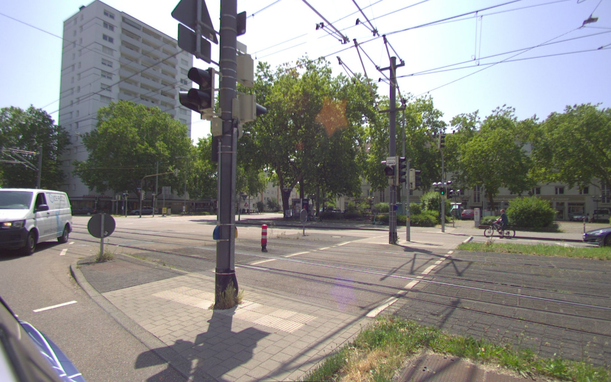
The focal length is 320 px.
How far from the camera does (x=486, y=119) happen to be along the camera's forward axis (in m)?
52.3

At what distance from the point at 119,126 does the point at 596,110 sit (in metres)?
71.3

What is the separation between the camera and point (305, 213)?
16.4 metres

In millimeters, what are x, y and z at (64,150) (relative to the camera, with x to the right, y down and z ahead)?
(-56106, -9218, 75397)

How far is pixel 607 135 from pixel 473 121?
18.1 meters

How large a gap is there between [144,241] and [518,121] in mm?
54548

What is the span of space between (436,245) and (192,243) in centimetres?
973

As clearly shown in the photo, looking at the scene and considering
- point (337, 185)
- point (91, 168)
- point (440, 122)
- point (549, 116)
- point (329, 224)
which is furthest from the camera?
point (440, 122)

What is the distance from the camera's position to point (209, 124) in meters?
4.40

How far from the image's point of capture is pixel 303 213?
53.1 ft

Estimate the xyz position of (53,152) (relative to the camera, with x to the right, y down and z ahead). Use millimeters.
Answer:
(-54727, -8077, 70279)

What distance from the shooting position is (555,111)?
47075 mm

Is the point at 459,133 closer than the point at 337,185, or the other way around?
the point at 337,185

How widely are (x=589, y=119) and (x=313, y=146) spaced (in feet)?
125

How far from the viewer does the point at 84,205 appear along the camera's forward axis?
68.7 m

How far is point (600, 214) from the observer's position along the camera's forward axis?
47.5 metres

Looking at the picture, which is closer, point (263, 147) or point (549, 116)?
point (263, 147)

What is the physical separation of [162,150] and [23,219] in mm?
51804

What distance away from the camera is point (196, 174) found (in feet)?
215

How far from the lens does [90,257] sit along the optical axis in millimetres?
9108

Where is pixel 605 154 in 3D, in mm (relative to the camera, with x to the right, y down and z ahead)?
(44227, -4924, 46089)

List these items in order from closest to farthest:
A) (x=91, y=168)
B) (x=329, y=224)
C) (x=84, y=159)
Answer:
(x=329, y=224) < (x=91, y=168) < (x=84, y=159)
